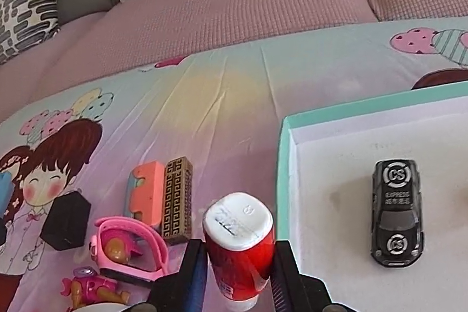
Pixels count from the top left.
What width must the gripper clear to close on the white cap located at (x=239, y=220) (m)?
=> 0.020
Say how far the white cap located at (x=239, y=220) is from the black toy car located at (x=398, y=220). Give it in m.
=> 0.121
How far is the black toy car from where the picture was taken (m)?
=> 0.176
